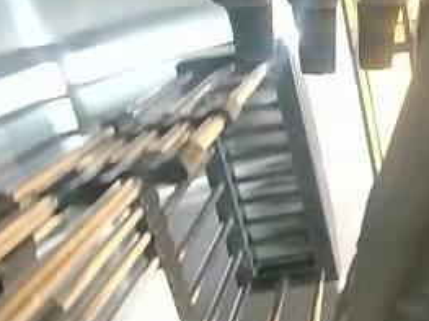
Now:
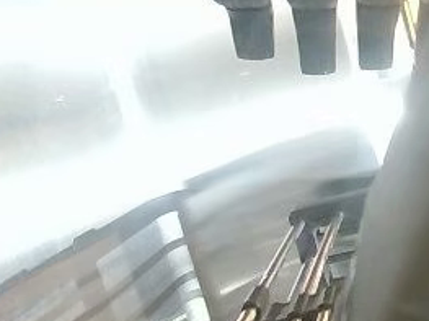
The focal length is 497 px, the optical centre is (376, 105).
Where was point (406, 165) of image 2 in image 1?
on the gripper
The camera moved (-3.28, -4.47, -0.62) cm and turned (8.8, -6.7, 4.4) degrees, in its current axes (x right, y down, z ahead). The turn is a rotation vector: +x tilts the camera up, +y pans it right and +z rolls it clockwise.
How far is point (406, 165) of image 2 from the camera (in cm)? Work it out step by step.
Same point in image 1: it moves with the camera, so can't triangulate
Estimated depth: about 6.1 cm
